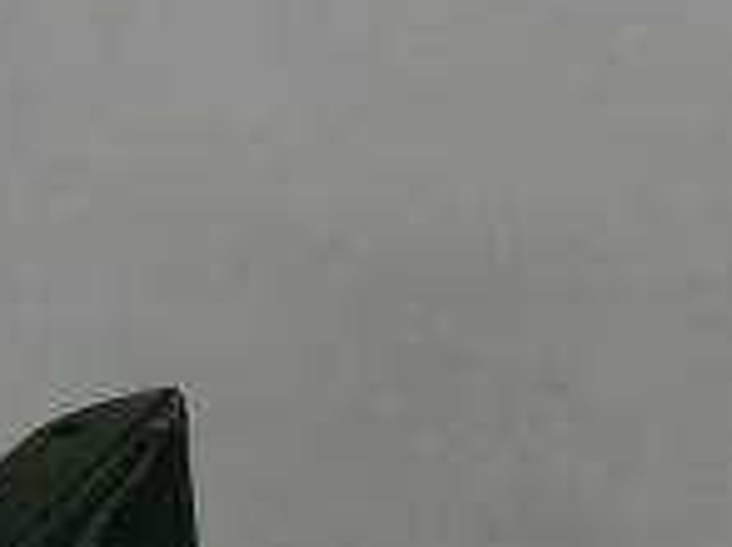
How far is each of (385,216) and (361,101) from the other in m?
0.028

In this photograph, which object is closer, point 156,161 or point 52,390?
point 52,390

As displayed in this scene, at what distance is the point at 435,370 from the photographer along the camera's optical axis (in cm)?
15.7

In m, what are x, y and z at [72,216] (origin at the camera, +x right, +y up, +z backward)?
(-0.045, 0.008, -0.183)

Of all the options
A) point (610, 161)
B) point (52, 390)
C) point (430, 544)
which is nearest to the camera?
point (430, 544)

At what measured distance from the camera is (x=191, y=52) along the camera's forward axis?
20.8cm

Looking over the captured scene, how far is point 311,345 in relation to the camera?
0.162m

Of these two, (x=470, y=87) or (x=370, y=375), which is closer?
(x=370, y=375)

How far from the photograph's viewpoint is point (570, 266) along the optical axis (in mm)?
168

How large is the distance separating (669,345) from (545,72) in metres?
0.064

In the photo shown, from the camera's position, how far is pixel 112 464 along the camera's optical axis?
0.275 ft

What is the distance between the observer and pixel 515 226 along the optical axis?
0.174 m

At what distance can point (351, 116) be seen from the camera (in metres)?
0.194

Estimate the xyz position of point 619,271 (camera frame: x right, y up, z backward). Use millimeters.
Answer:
(40, 0, -167)

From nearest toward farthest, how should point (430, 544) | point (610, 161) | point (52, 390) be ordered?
1. point (430, 544)
2. point (52, 390)
3. point (610, 161)

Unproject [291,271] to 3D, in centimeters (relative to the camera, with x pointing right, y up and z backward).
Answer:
(-1.1, 0.0, -17.2)

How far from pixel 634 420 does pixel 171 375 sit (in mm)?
66

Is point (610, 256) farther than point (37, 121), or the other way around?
point (37, 121)

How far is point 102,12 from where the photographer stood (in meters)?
0.218

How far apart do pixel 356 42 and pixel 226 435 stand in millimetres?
86

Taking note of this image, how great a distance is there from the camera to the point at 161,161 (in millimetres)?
190
